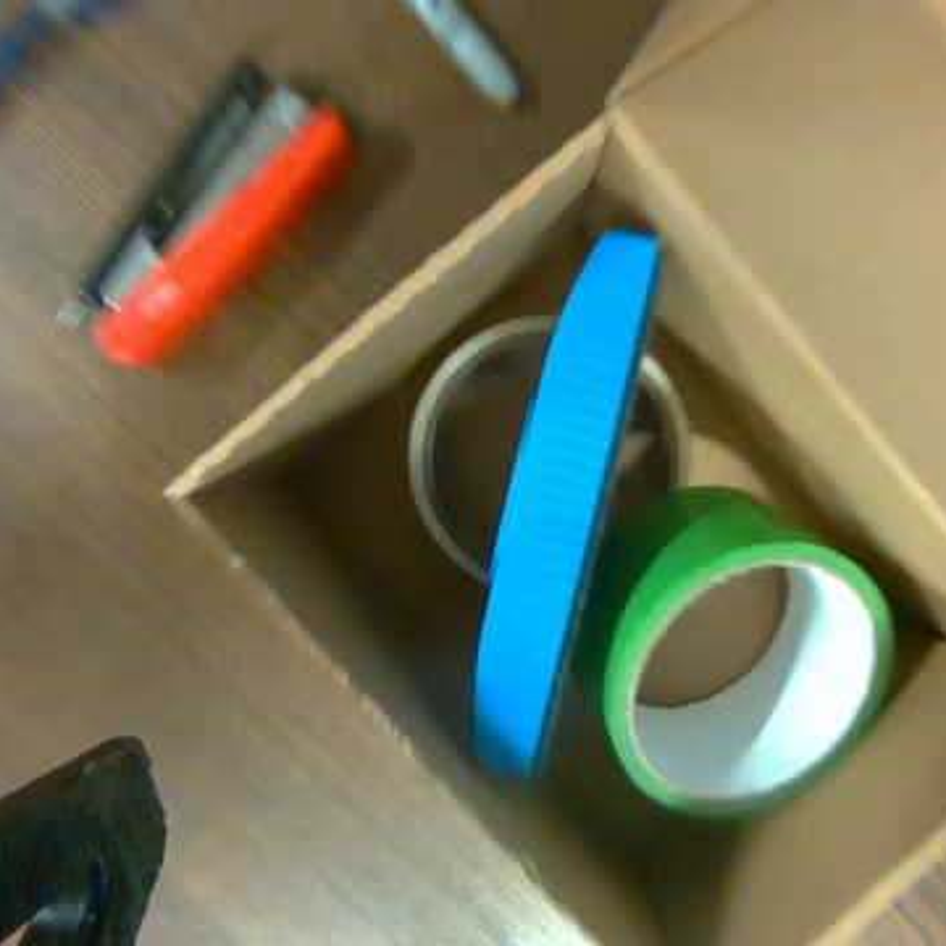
Would tapping the green tape roll from the right move it closer to the middle of the image?
[A] yes
[B] no
[A] yes

Sliding the green tape roll straight sideways out of the frame, which way is the shorter trip, right or left?
[A] right
[B] left
[A] right

